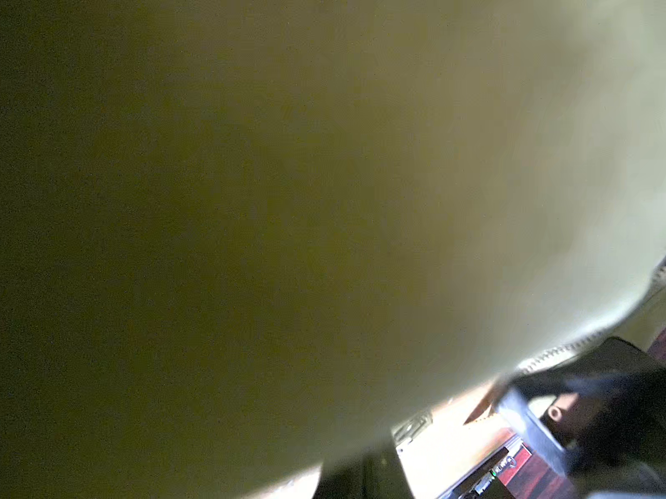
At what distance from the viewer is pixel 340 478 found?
0.199 ft

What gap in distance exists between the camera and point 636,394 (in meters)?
0.102

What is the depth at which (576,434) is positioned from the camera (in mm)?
111

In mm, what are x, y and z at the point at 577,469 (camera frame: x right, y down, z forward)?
(111, 93, 115)

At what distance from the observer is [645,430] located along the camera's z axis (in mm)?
100

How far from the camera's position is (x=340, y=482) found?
60 millimetres

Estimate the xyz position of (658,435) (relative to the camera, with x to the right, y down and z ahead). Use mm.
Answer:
(127, 68, 96)

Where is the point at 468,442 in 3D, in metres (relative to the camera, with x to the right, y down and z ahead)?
(0.131, 0.173, 0.254)

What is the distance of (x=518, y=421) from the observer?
0.348 ft

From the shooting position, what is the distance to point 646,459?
0.097 metres

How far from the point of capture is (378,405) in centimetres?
8.1

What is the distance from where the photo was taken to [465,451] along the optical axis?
0.880ft
